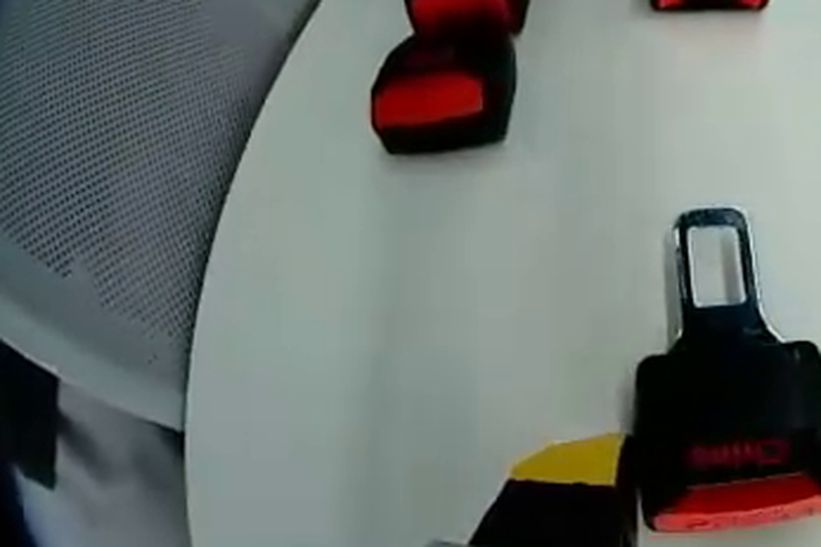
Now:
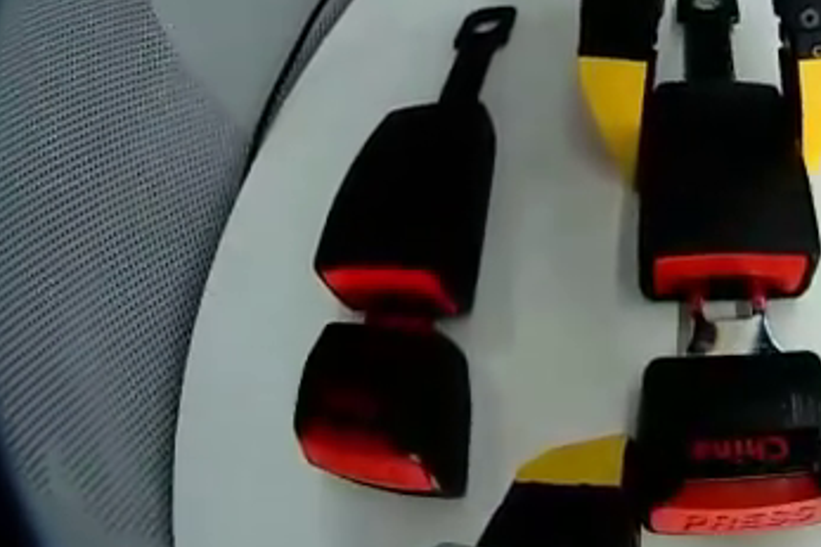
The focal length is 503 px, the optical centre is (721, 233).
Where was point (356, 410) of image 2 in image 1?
[432, 68]
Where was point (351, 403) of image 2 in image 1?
[429, 65]
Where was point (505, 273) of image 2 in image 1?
[547, 16]
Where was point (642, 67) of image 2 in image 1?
out of view
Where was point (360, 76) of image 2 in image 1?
out of view
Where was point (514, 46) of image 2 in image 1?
out of view
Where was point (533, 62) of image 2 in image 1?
out of view
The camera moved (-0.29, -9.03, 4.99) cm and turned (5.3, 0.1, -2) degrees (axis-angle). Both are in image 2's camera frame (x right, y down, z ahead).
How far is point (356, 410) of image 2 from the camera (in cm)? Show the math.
Same point in image 1: (432, 68)
Lens distortion: too large to triangulate
Depth by eye ≈ 9.7 cm
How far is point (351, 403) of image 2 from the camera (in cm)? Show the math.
Same point in image 1: (429, 65)
Lens distortion: too large to triangulate
Depth by eye ≈ 9.7 cm
